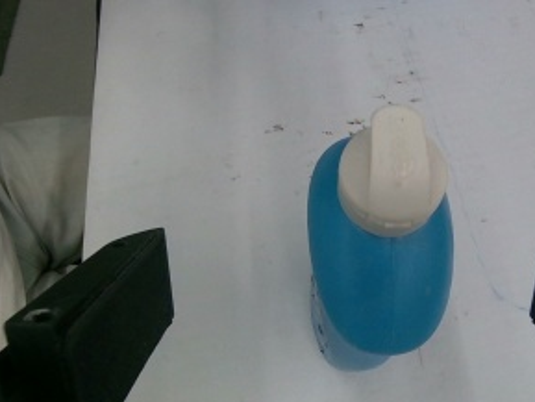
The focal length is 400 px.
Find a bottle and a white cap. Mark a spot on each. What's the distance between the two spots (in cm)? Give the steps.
Bottle: at (378, 213), depth ~ 11.6 cm
White cap: at (391, 162), depth ~ 11.1 cm
Offset in the image plane ~ 1.5 cm
Depth offset = 11.6 - 11.1 = 0.5 cm
Distance = sqrt(offset in the image plane**2 + depth offset**2) = sqrt(1.5**2 + 0.5**2) = 1.6 cm
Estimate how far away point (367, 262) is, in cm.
13.0
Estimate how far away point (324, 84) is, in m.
0.367
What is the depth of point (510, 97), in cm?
36.1
